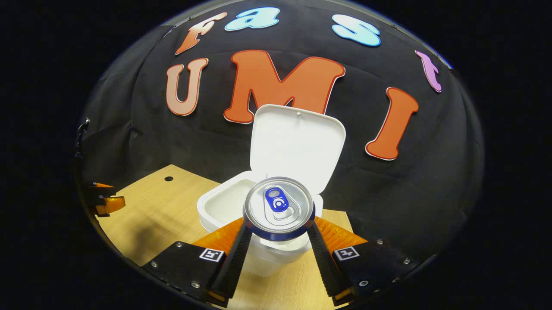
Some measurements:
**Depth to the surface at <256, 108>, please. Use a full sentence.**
The surface at <256, 108> lies at roughly 15.9 in from the camera.

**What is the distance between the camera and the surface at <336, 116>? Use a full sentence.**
The image puts the surface at <336, 116> at a depth of 14.5 in.

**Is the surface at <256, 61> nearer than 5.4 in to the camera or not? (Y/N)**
N.

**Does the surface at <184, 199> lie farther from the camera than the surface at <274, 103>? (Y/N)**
Y.

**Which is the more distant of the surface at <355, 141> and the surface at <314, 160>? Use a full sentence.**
In this photo, of the surface at <355, 141> and the surface at <314, 160>, the more distant one is the surface at <355, 141>.

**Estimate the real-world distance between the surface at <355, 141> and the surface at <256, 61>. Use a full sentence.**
The surface at <355, 141> and the surface at <256, 61> are 16.6 in apart.

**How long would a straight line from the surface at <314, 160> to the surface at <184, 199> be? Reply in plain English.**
Straight-line distance, the surface at <314, 160> to the surface at <184, 199>: 22.3 in.

